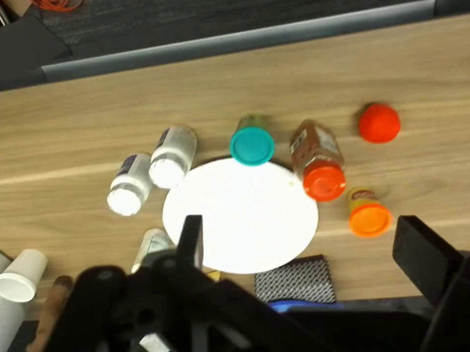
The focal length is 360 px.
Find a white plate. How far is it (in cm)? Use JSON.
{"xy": [253, 204], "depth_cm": 52.1}
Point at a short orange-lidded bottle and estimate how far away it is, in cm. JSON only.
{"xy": [315, 149], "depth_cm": 38.0}
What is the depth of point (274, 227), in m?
0.542
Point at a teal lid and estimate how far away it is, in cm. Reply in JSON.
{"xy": [251, 147], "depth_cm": 40.9}
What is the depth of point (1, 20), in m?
1.377
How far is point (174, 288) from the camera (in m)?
0.103
